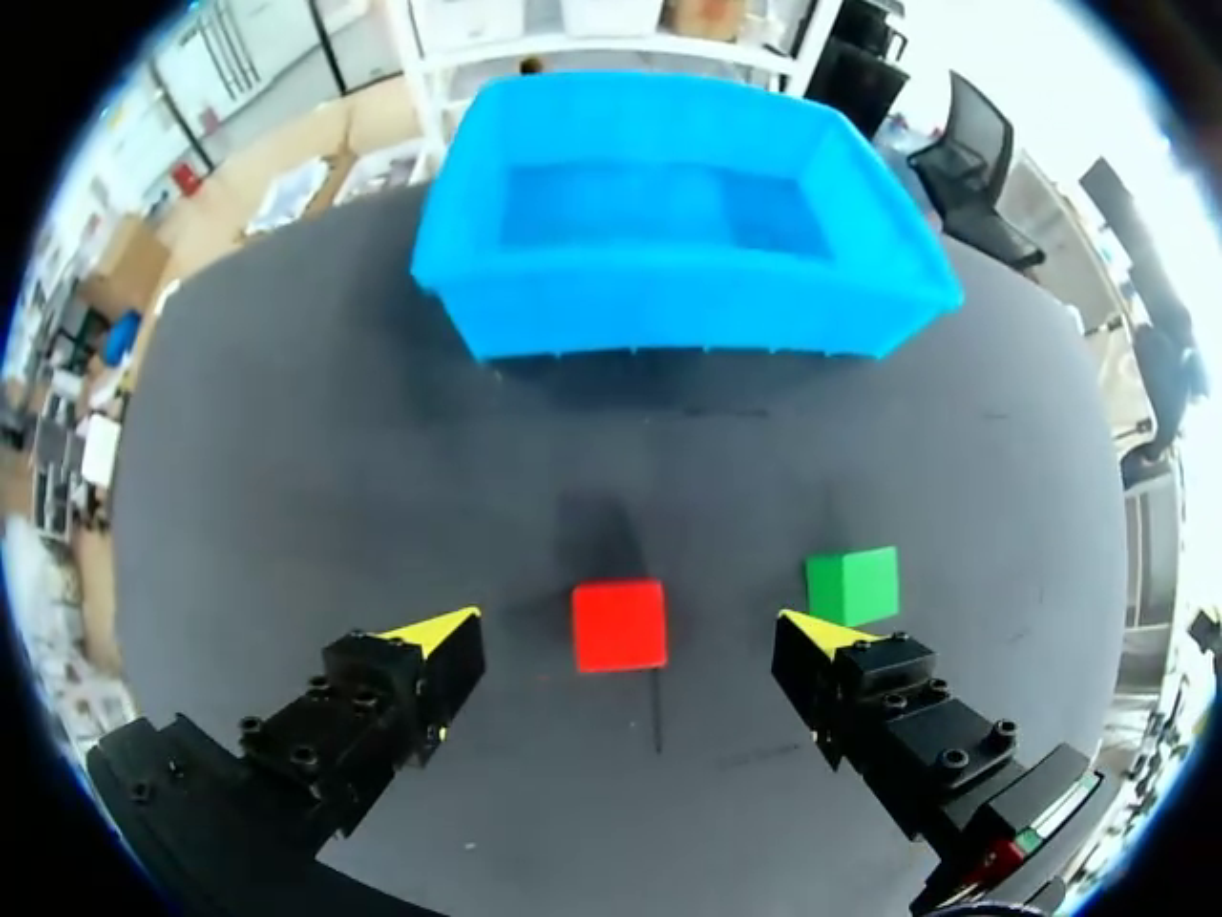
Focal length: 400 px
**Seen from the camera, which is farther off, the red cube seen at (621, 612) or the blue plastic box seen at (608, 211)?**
the blue plastic box

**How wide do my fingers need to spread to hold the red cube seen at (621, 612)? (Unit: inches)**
1.2 in

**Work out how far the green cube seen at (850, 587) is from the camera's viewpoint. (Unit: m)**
0.136 m

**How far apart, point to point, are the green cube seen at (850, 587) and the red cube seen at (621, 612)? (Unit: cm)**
9.0 cm

